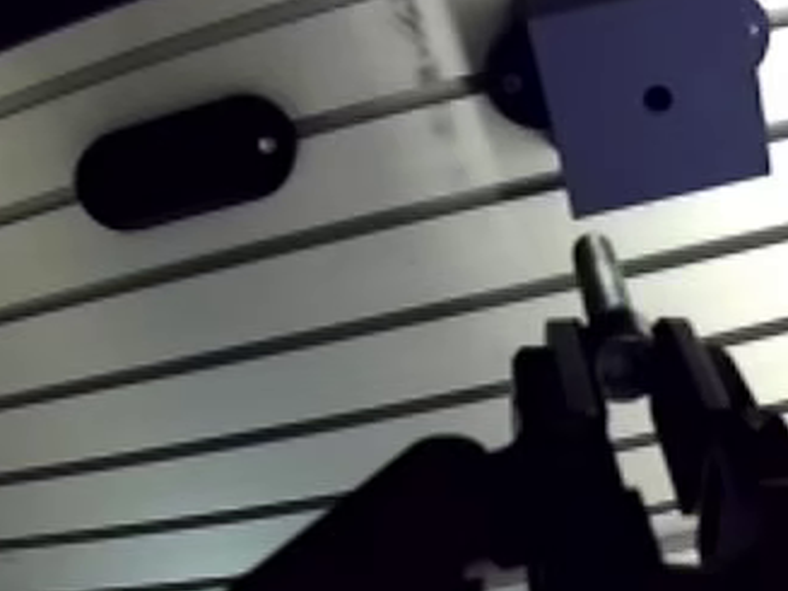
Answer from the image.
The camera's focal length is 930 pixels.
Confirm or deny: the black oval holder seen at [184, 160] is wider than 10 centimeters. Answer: Nope
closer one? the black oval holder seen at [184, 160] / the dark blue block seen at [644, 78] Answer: That would be the dark blue block.
